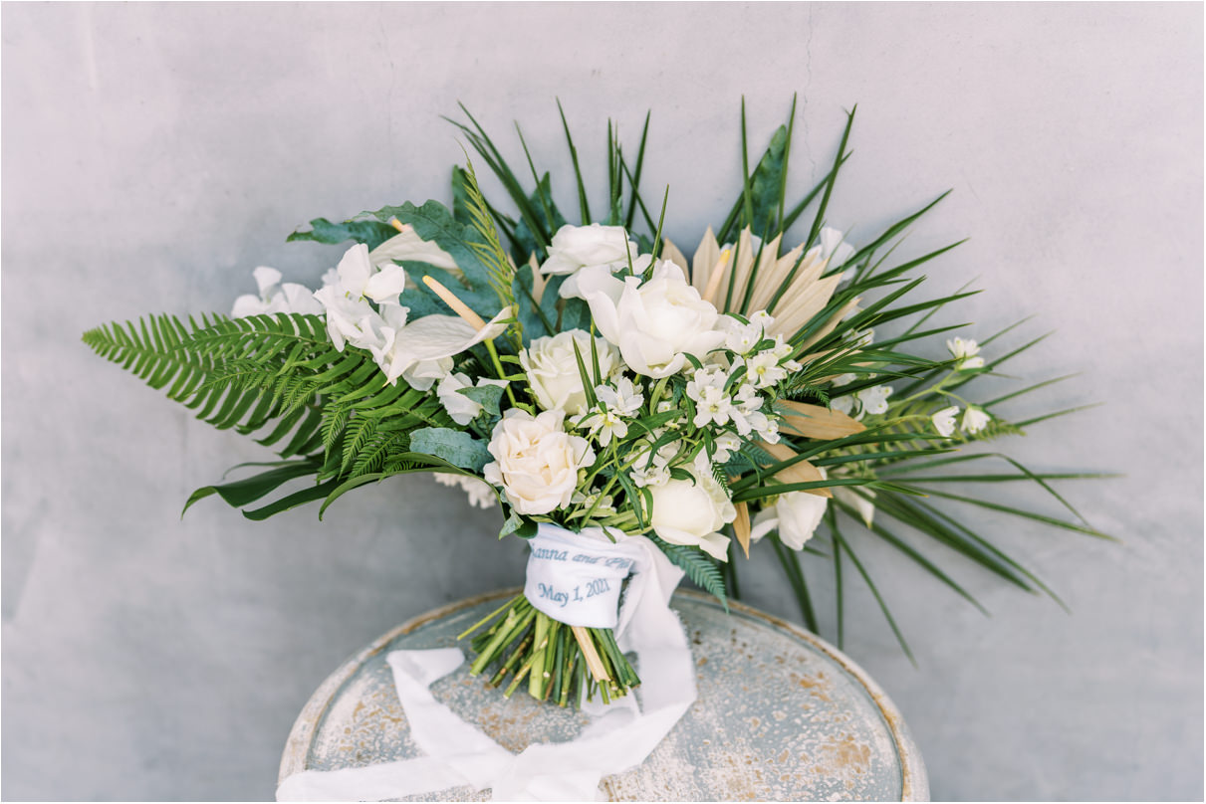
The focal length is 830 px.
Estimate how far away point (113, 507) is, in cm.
68.0
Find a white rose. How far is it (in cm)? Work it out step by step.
Location: (651, 317)
Edges: (578, 283), (716, 347)
Size in the image = √((716 − 578)² + (347 − 283)²) = 152 px
True size ≈ 7.8 cm
Distance = focal length × true size / size in the image = 830 × 7.8 / 152 = 42.6 cm
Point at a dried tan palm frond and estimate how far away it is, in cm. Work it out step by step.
Location: (767, 283)
Edges: (692, 261), (851, 308)
Size in the image = √((851 − 692)² + (308 − 261)²) = 166 px
True size ≈ 10.4 cm
Distance = focal length × true size / size in the image = 830 × 10.4 / 166 = 52.0 cm
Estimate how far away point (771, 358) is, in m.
0.417
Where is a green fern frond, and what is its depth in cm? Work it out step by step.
Location: (696, 568)
Edges: (650, 533), (727, 594)
Size in the image = √((727 − 650)² + (594 − 533)²) = 98 px
True size ≈ 5.7 cm
Distance = focal length × true size / size in the image = 830 × 5.7 / 98 = 48.3 cm
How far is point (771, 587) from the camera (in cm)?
69.2
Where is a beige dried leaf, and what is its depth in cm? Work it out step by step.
Location: (819, 421)
Edges: (779, 405), (862, 431)
Size in the image = √((862 − 779)² + (431 − 405)²) = 87 px
True size ≈ 5.2 cm
Distance = focal length × true size / size in the image = 830 × 5.2 / 87 = 49.6 cm
